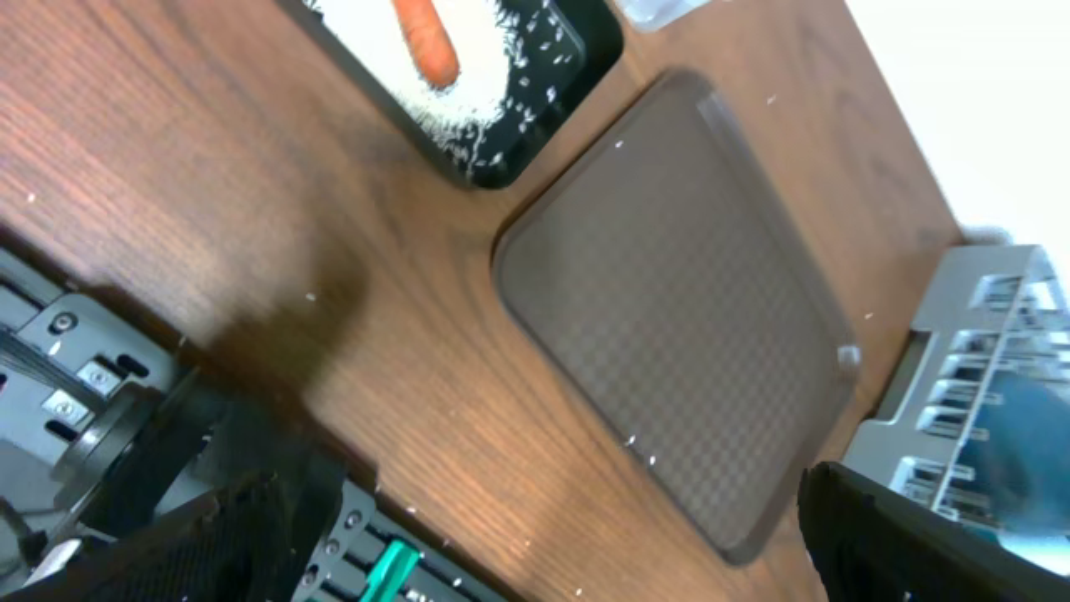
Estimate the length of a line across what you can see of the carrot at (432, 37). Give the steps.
Physical size: about 2.6 cm
Edge pixels: (410, 47), (447, 32)
Apparent size = sqrt((447 - 410)^2 + (47 - 32)^2) = 40 px
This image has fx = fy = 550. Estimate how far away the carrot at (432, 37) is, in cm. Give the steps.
Depth = focal length * physical size / apparent size = 550 * 2.6 / 40 = 35.8 cm
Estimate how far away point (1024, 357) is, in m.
0.687
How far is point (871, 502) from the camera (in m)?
0.076
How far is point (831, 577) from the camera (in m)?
0.086
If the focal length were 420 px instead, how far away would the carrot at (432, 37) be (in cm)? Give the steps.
Depth = focal length * physical size / apparent size = 420 * 2.6 / 40 = 27.3 cm
